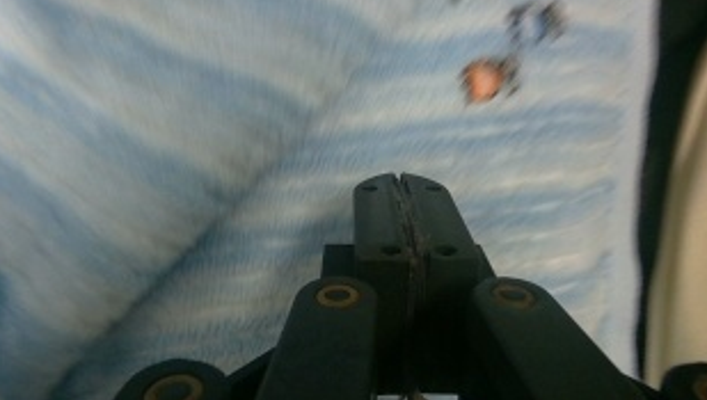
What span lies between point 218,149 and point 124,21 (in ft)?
0.13

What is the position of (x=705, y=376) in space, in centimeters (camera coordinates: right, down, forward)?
(4.3, 2.2, 6.1)

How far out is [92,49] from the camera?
5.01 inches

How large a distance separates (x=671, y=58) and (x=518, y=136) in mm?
59

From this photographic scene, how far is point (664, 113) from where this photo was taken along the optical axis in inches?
6.18

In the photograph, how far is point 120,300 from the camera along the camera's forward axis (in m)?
0.13

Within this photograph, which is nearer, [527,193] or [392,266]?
[392,266]

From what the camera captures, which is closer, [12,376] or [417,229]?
[417,229]

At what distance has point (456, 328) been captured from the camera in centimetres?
8.4

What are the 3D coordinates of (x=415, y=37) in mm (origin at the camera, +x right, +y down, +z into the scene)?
(18, -47, 143)

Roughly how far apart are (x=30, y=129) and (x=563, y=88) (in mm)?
148

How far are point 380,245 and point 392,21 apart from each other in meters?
0.08

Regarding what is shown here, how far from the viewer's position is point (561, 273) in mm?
153

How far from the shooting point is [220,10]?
0.426 ft

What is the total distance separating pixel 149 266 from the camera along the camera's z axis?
0.442ft

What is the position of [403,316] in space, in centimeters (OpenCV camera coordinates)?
(0.8, 2.0, 8.3)

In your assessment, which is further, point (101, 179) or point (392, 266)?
point (101, 179)

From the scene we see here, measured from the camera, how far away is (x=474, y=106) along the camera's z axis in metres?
0.15

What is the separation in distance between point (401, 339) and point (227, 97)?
8.2 centimetres

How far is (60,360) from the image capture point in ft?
0.44

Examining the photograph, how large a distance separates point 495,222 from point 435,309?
0.238 ft
